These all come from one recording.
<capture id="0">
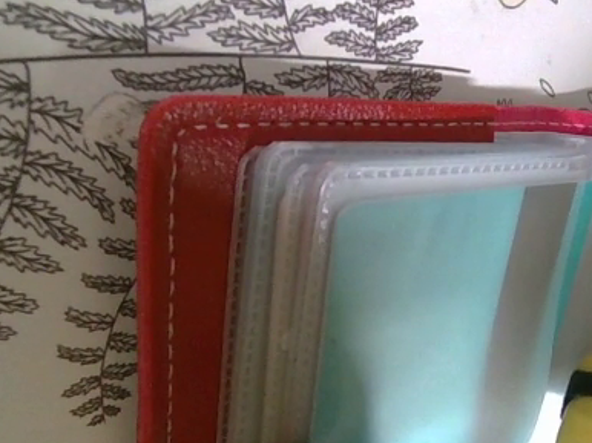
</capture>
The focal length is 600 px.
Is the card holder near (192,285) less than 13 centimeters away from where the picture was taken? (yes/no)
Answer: yes
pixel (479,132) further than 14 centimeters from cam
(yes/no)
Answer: no
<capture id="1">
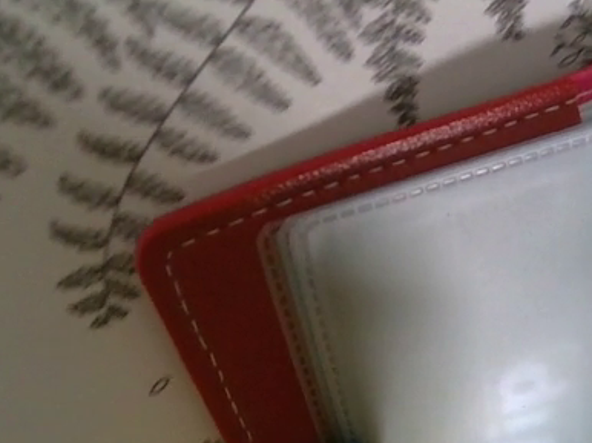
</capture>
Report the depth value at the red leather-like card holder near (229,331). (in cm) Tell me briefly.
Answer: Maybe 7.8 centimeters.
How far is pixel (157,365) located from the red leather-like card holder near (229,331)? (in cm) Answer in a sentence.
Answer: I'd say 1.0 centimeters.
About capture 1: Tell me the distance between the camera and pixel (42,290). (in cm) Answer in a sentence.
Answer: The depth is 6.8 centimeters.
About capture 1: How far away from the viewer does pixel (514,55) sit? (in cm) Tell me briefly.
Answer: 8.0 centimeters or so.
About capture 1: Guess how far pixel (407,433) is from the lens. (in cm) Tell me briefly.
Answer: About 9.2 centimeters from the camera.
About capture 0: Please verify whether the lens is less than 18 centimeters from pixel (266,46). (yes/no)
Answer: yes
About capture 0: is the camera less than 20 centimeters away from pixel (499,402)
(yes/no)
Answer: yes
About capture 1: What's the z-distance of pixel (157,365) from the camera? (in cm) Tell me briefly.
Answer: 7.7 centimeters or so.
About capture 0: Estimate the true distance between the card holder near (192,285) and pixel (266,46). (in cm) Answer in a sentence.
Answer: I get 3.3 centimeters.
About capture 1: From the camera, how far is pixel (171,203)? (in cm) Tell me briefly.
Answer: Estimated at 7.0 centimeters.
